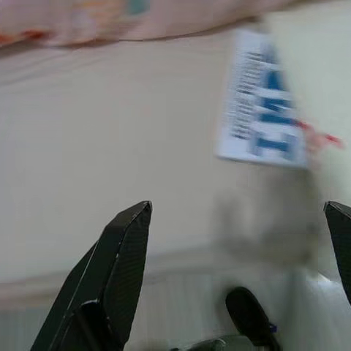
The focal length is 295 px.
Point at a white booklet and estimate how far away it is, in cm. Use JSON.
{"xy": [265, 109], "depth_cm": 28.8}
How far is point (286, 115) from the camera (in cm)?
28.2
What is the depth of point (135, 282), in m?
0.088
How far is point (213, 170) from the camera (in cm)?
29.1
